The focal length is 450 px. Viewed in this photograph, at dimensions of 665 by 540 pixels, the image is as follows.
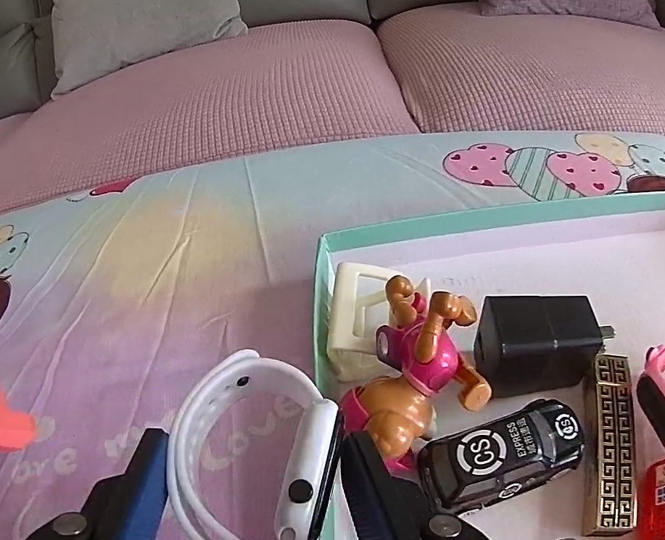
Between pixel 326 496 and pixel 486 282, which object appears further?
pixel 486 282

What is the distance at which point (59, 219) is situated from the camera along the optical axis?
1.188 feet

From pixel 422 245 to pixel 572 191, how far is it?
0.137 meters

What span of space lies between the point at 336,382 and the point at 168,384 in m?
0.097

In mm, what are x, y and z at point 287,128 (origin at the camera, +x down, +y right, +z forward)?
(-145, -42, 438)

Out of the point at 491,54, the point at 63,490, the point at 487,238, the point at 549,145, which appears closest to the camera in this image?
the point at 63,490

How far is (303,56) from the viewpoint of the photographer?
23.15 inches

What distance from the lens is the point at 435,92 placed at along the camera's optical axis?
0.479 metres

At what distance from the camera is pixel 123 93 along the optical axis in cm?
60.3

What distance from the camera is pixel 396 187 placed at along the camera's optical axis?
313 mm

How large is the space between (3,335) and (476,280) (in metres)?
0.328

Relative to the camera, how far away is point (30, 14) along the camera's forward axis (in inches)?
32.53

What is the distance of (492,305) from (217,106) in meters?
0.426

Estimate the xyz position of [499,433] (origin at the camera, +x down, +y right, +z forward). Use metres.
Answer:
(0.059, 0.065, 0.152)

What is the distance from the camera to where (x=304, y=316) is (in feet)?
0.800

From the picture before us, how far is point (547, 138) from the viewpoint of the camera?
1.111 ft

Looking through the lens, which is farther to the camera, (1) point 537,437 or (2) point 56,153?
(2) point 56,153

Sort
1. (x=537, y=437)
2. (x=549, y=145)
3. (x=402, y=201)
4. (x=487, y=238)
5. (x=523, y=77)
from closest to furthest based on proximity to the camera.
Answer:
1. (x=537, y=437)
2. (x=487, y=238)
3. (x=402, y=201)
4. (x=549, y=145)
5. (x=523, y=77)

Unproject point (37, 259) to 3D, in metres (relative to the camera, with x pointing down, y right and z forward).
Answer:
(-0.016, -0.252, 0.324)

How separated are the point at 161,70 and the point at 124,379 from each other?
1.925 ft

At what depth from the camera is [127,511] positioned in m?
0.072

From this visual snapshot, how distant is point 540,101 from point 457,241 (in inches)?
11.28

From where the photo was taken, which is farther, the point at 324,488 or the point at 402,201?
the point at 402,201
